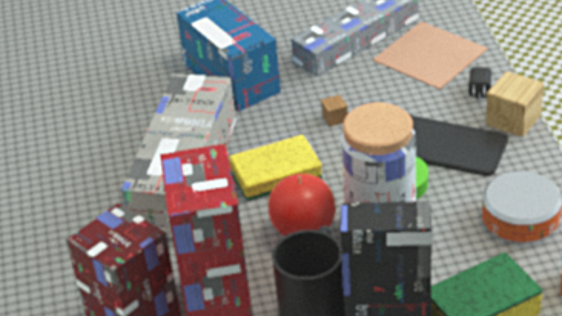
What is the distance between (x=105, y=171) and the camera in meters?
1.471

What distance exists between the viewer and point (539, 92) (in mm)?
1458

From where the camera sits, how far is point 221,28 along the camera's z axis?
1535mm

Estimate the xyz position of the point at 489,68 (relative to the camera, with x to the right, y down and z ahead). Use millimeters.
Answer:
(254, -110, 1531)

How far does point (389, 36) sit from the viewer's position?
164.0 centimetres

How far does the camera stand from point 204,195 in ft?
3.810

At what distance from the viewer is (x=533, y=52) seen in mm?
2712

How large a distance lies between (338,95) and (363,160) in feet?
0.887

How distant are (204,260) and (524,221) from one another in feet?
1.146

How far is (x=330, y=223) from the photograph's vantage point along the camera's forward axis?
1336 mm

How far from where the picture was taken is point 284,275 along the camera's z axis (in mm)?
1182

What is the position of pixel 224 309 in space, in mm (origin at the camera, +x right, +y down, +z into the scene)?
(-55, 149, 1233)

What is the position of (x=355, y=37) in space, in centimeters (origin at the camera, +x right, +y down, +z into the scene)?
(9.4, -15.3, 159.4)

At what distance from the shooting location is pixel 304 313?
3.953 feet
